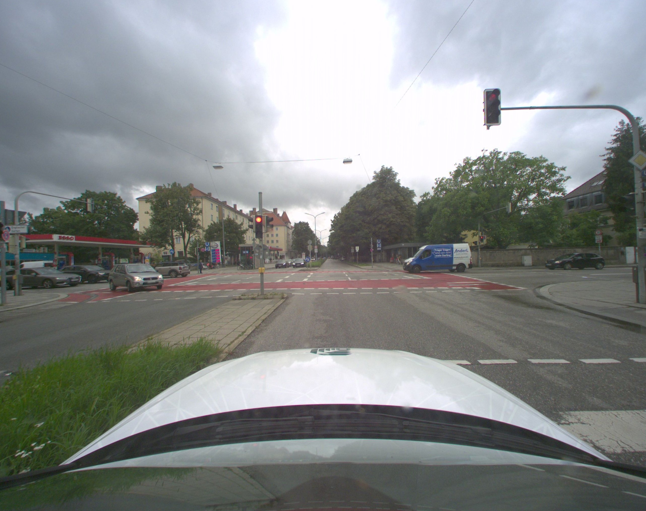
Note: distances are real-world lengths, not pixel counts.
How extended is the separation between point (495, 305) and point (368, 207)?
142 ft

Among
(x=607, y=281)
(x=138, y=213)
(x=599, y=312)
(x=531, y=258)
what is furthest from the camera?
(x=138, y=213)

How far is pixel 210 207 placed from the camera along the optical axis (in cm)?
6101

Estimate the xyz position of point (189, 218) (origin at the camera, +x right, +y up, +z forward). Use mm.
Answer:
(-22880, 6245, 42435)

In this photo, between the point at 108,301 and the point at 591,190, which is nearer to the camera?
the point at 108,301

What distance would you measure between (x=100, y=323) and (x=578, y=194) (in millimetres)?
58791

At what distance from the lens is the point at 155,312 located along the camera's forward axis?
7.59 m

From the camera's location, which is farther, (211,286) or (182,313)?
(211,286)

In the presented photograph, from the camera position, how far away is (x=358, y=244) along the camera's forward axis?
175 feet

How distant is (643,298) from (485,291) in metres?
3.91

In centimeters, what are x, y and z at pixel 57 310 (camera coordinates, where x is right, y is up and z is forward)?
(-939, -194, 885)

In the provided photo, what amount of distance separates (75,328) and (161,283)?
8.95 meters

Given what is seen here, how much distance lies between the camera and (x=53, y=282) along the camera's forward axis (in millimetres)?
17183

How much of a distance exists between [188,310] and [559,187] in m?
33.7

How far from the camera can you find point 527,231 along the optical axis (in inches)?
1031

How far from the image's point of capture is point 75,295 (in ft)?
42.0

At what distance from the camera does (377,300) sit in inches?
340

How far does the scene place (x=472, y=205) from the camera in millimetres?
28677

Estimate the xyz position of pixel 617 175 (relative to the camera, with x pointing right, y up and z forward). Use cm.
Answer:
(3619, 966, 2937)

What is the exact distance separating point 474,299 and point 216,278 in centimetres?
1882

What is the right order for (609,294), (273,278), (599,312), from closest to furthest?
(599,312)
(609,294)
(273,278)

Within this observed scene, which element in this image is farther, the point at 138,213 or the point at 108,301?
the point at 138,213

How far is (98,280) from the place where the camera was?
65.9 feet
